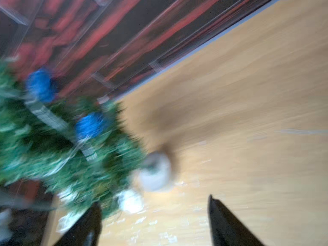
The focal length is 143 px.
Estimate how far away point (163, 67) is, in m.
0.589
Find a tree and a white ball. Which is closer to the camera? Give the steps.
Tree: pixel (35, 150), depth ≈ 16.0 cm
White ball: pixel (131, 200), depth ≈ 18.4 cm
Depths: 16.0 < 18.4
Closer: tree
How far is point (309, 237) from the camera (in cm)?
21.5
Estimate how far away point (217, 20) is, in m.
0.449
